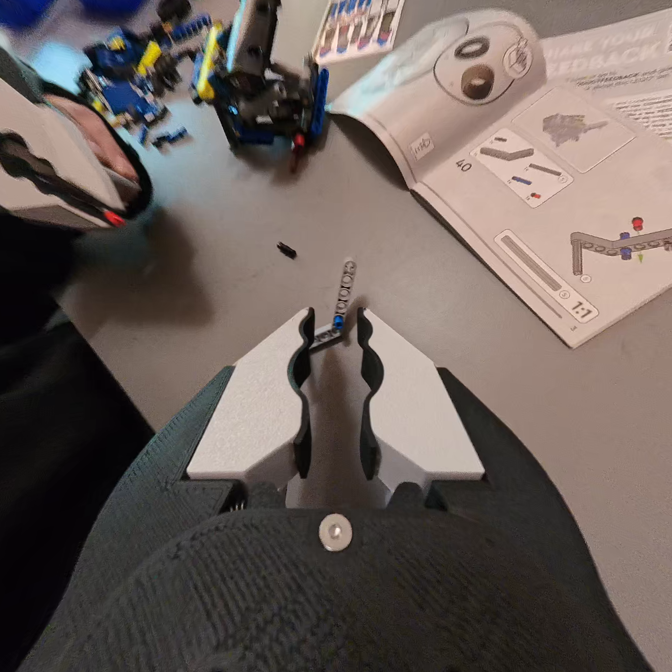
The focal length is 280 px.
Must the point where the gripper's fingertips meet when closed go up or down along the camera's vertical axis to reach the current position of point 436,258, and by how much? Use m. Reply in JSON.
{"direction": "up", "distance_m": 0.033}

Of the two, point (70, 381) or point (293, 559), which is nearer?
point (293, 559)

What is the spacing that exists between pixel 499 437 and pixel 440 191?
0.159m

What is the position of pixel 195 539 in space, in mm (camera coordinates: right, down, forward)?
(-24, 35, 49)

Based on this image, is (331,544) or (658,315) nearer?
(331,544)

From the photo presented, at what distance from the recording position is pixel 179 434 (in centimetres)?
7.1

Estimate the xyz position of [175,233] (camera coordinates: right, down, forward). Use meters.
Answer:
(-0.146, -0.093, 0.257)

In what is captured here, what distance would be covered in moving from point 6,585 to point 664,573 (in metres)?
0.295

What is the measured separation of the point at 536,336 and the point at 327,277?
5.00 inches

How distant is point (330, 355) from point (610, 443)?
141mm

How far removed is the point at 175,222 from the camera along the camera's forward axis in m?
0.261

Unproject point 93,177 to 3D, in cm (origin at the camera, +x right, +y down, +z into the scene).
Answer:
(-12.7, -8.3, 14.8)

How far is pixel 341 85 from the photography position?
0.789ft

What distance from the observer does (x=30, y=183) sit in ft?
0.495

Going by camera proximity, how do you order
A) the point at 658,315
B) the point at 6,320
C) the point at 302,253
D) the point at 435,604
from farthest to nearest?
the point at 6,320 > the point at 302,253 > the point at 658,315 > the point at 435,604

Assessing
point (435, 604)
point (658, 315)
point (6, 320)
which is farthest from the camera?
point (6, 320)

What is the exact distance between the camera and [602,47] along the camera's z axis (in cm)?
17.1

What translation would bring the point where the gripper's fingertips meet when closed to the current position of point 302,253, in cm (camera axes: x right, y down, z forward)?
(-2.4, -4.6, 5.4)

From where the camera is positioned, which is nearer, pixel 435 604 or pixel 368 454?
pixel 435 604

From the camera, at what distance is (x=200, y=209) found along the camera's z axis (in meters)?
0.255

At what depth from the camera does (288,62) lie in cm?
27.1

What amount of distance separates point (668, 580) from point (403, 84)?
28.4cm

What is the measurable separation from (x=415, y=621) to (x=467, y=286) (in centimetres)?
15.6

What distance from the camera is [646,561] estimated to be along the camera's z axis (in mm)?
113

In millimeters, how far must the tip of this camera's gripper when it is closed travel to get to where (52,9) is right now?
903

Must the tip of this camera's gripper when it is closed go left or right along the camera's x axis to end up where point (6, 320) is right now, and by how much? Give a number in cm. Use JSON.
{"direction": "left", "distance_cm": 31.9}

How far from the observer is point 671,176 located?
14.1 centimetres
